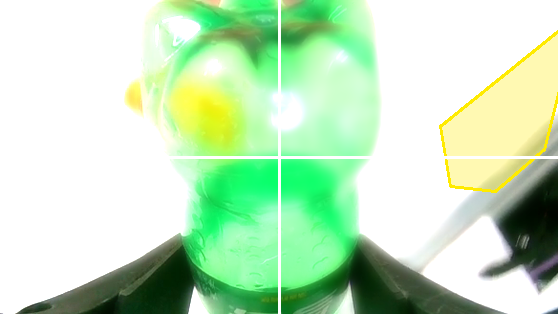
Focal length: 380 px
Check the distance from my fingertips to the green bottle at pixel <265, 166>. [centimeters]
About 6.3 centimeters.
